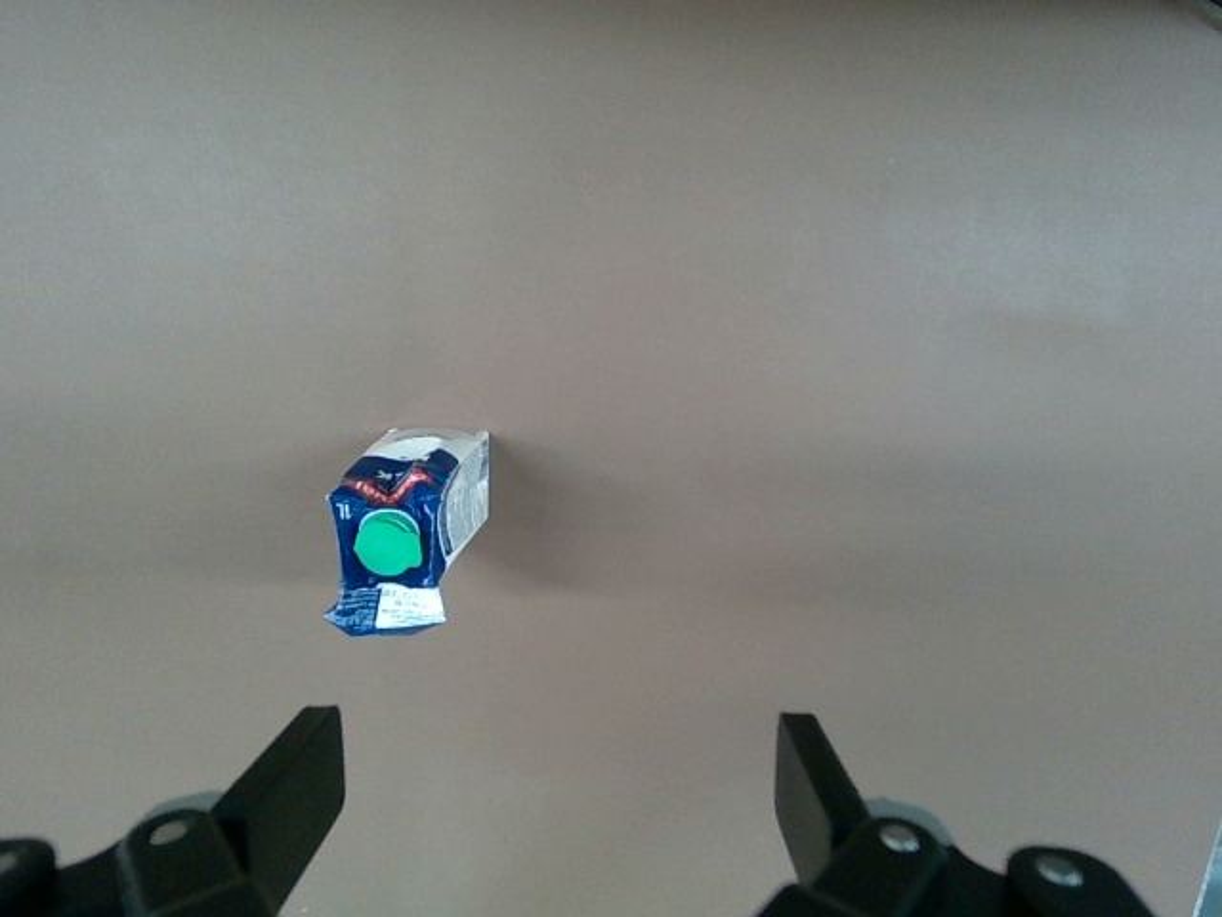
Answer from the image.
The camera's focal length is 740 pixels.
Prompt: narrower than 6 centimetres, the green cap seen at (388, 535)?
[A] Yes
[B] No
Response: A

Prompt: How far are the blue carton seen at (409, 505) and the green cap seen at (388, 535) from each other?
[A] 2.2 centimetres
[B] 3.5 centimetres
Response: A

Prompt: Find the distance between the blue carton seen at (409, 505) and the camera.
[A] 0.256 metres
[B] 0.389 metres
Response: B

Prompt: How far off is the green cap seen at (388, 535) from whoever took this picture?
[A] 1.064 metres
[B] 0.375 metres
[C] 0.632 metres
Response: B

